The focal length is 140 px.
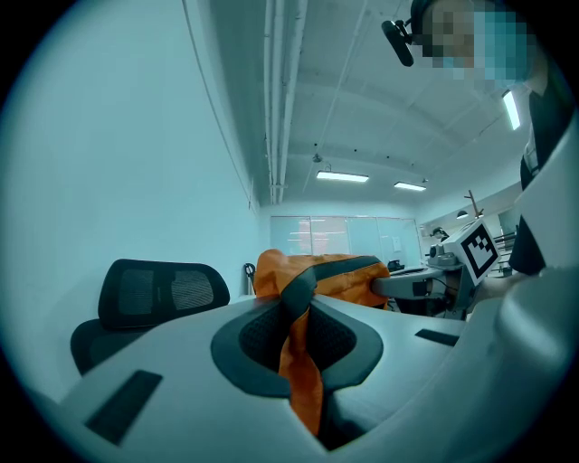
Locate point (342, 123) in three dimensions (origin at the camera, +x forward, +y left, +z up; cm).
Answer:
(243.4, -111.9, 230.2)

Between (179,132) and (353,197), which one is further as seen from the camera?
(353,197)

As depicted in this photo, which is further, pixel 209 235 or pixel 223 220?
pixel 223 220

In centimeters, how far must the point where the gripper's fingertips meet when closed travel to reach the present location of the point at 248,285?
209.0

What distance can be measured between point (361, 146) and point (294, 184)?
2116 millimetres

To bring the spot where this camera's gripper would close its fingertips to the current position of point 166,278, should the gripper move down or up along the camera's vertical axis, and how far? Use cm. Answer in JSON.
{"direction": "down", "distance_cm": 9.0}

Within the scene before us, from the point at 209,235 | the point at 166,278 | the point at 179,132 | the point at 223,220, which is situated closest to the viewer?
the point at 166,278

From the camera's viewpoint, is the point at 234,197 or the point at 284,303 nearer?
the point at 284,303

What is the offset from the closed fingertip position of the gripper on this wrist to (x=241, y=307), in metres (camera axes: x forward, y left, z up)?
(-0.032, 0.040, 0.003)

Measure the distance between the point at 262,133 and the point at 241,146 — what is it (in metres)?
1.069

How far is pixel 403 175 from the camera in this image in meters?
3.790

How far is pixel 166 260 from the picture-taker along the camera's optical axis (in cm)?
45.5

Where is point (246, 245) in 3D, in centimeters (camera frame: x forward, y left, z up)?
(204.8, 68.3, -25.2)

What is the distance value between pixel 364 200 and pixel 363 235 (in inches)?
50.58

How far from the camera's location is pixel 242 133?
5.220 feet

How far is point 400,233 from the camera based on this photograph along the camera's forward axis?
4.209 meters

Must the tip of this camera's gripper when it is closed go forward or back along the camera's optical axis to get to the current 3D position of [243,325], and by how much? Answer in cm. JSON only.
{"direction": "back", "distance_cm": 5.0}

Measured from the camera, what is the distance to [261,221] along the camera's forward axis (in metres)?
3.614

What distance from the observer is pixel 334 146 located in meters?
3.103

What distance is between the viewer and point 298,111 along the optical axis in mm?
2152

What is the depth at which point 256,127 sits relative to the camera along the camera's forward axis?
2172mm

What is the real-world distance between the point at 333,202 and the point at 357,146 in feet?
5.819

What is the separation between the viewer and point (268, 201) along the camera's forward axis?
147.68 inches

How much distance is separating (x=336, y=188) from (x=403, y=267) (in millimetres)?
2920

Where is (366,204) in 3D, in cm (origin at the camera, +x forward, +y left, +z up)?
(430.6, -260.2, 83.9)

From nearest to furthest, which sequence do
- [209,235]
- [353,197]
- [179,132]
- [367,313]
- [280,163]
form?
1. [367,313]
2. [179,132]
3. [209,235]
4. [280,163]
5. [353,197]

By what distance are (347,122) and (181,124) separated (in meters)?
3.187
